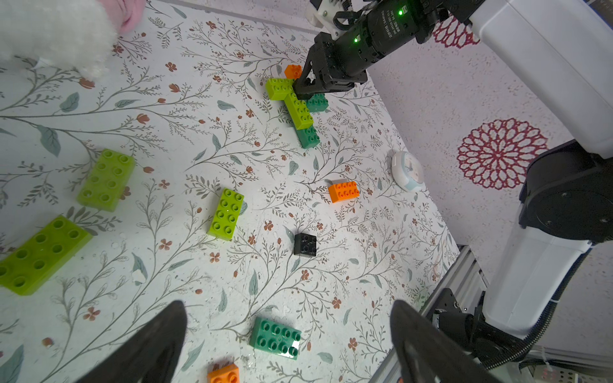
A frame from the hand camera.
Q1. Name the horizontal side of the small black square plastic brick located at (305, 242), as seen in the picture, where the gripper is.
Options: right | left
A1. left

Q2. Left or right: which lateral move takes the gripper toward the lime green brick located at (101, 193)?
Options: right | left
A2. left

Q3. If the gripper moves 16 cm straight forward, do its fingertips undershoot the position level with the small black square plastic brick located at (305, 242)?
Options: No | Yes
A3. Yes

